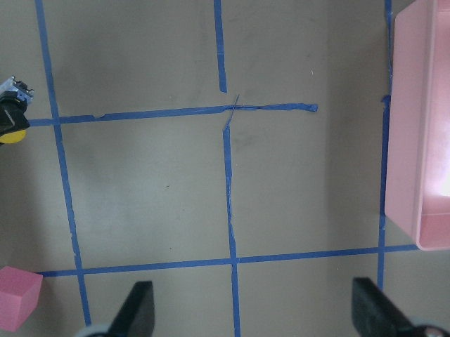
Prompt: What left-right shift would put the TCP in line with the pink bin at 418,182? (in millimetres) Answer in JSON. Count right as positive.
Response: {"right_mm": 221}

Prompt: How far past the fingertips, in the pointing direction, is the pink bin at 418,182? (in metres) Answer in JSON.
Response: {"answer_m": 0.246}

